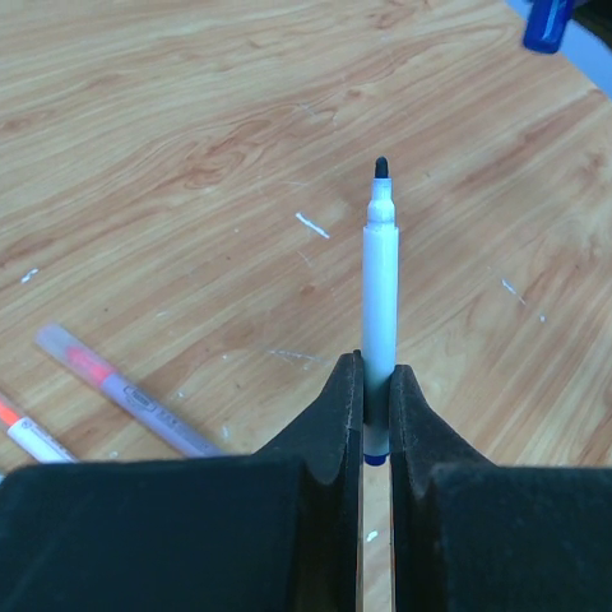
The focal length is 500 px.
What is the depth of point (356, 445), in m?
0.09
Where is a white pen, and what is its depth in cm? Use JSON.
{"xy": [380, 235], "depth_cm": 12.2}
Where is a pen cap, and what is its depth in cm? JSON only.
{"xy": [55, 338], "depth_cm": 23.5}
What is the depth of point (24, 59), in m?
0.30
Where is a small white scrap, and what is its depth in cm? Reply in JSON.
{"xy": [310, 223], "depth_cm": 32.1}
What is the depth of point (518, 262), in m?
0.37
